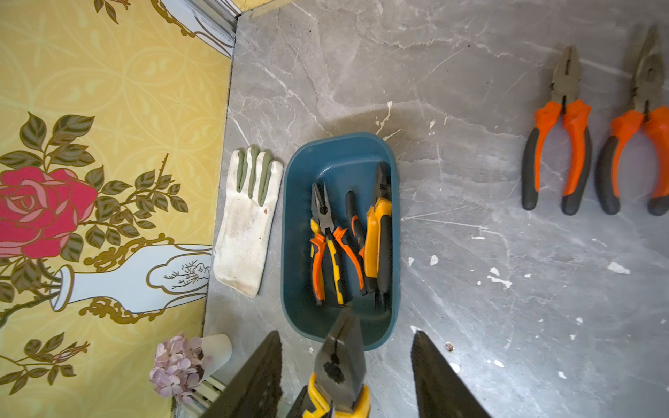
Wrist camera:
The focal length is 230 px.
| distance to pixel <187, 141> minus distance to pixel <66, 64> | 5.9 inches |
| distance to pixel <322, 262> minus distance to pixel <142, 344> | -4.0 inches |
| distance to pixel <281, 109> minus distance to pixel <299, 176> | 3.6 inches |
